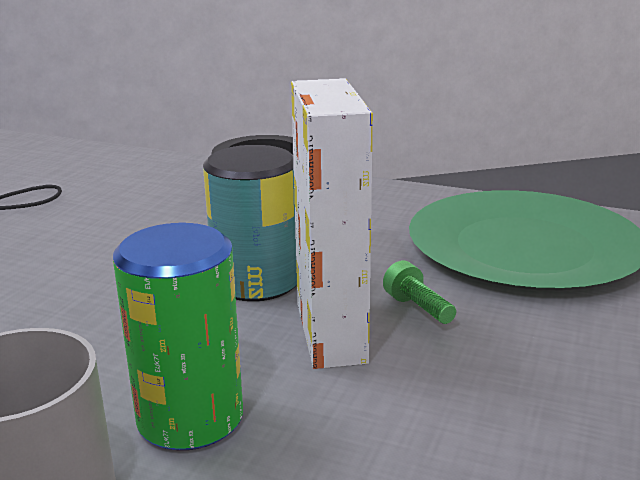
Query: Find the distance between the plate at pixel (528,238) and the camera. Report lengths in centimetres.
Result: 70.9 cm.
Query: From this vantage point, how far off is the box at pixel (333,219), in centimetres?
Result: 48.4 cm.
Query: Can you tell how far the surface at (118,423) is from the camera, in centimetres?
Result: 47.9 cm.
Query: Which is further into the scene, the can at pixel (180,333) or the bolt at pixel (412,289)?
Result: The bolt.
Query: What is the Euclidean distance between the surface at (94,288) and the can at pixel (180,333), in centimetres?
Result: 25.0 cm.
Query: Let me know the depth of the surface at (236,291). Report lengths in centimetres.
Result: 61.1 cm.
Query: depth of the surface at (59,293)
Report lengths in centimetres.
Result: 63.3 cm.
